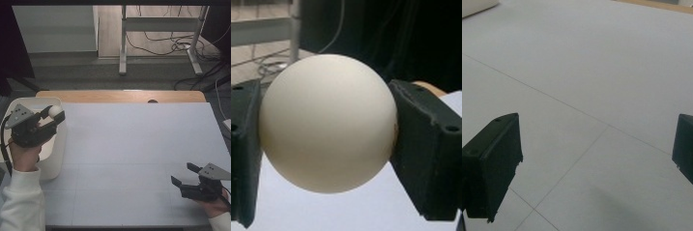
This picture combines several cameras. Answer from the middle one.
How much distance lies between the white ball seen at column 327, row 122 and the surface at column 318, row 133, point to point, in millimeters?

4 mm.

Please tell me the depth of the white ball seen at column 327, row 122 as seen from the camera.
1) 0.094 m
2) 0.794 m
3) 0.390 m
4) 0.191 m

1)

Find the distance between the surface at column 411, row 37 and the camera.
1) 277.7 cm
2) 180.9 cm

2)

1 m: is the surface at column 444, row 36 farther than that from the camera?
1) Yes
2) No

1)

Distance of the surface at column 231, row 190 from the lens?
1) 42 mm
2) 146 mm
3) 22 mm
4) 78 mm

4)

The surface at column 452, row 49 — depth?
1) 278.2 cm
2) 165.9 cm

2)

